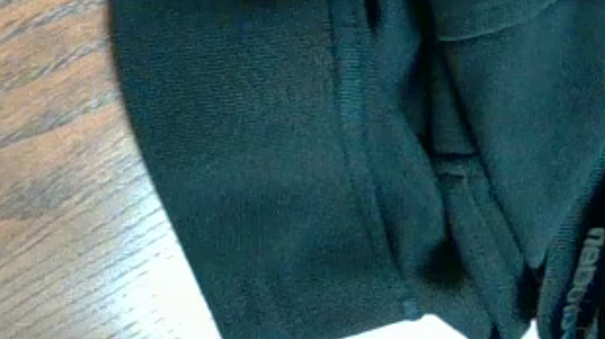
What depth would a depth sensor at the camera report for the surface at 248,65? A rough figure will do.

I'd estimate 0.18 m.

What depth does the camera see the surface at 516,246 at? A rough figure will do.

I'd say 0.19 m.

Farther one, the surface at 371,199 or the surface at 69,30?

Looks like the surface at 371,199.

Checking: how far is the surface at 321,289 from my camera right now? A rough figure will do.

That's 0.21 m.

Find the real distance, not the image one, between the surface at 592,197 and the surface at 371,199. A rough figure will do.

Approximately 0.06 m.

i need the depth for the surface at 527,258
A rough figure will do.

Looks like 0.19 m.

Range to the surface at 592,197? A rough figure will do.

Estimated at 0.19 m.

